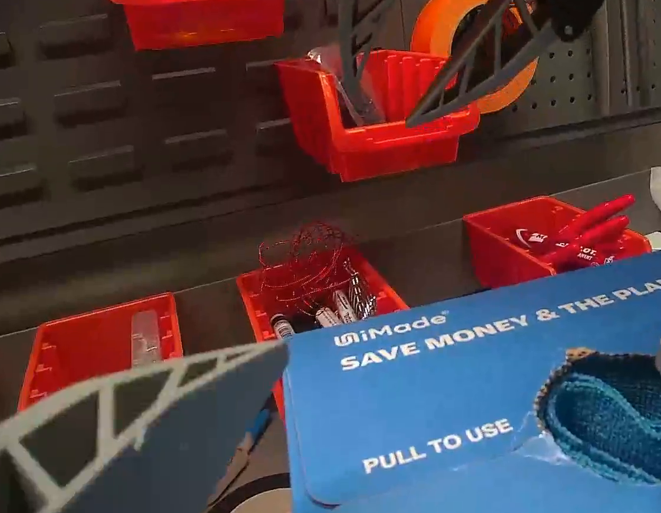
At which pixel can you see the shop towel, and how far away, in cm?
(615, 423), 15.6 cm

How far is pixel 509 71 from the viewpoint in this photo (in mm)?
180

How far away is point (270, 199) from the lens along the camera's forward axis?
51.4cm

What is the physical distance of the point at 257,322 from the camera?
1.402ft

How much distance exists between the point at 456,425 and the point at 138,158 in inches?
15.37

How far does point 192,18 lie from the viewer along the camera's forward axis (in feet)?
1.035

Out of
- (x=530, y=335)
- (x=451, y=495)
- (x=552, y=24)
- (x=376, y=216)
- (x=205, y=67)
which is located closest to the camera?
(x=451, y=495)

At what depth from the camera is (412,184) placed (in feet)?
1.803

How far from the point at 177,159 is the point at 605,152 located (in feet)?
1.501

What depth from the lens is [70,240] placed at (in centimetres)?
48.1

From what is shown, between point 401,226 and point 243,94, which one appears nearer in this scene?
point 243,94

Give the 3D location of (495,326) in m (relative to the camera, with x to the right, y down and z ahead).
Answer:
(0.056, 0.026, 0.196)

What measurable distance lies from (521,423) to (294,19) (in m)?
0.412

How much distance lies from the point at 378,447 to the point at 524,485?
0.039 meters

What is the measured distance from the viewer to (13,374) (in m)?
0.466

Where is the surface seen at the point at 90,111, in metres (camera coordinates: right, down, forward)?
(-0.185, -0.108, 0.453)

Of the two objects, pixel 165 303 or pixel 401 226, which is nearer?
pixel 165 303

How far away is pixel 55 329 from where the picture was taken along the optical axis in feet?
1.507
